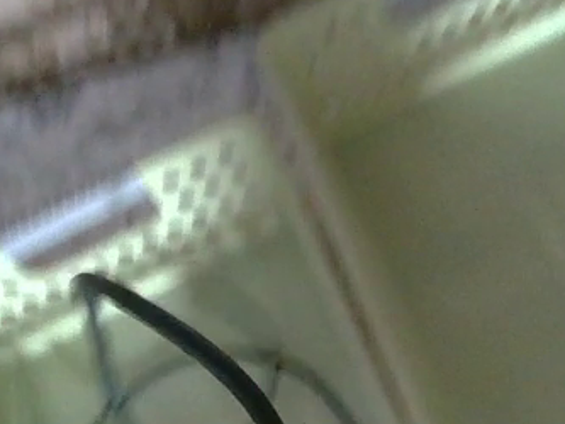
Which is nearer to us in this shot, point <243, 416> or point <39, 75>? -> That's point <243, 416>.
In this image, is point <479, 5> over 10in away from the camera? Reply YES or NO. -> YES
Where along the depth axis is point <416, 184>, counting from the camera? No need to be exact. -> It's about 14in away.
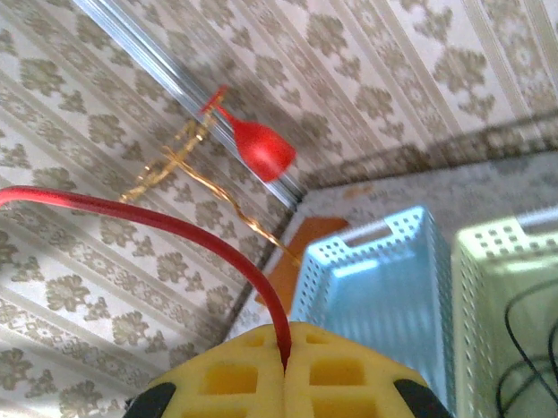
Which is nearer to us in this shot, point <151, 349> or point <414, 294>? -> That's point <414, 294>.
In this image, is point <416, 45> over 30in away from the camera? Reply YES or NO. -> NO
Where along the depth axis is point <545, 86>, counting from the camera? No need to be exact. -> It's about 17in away.
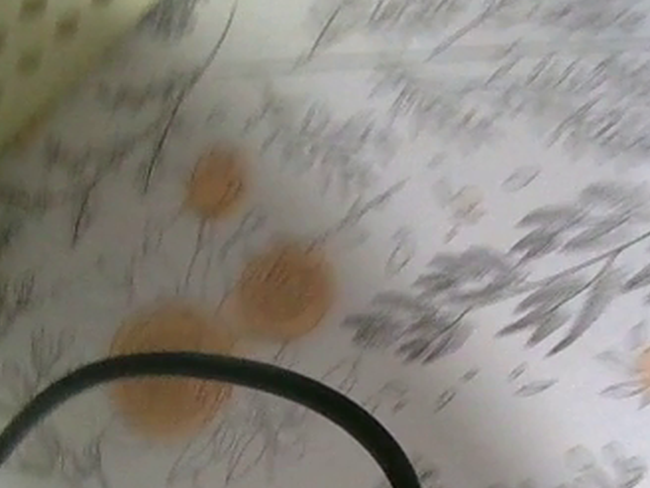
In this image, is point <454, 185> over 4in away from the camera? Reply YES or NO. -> YES
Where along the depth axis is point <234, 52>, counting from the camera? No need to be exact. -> It's about 9in away.
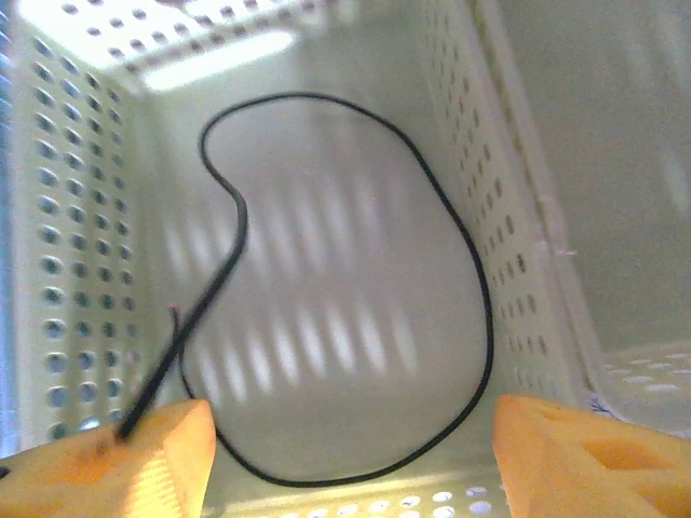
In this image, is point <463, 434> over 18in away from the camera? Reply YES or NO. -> NO
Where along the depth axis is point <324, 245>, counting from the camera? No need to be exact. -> It's about 9in away.
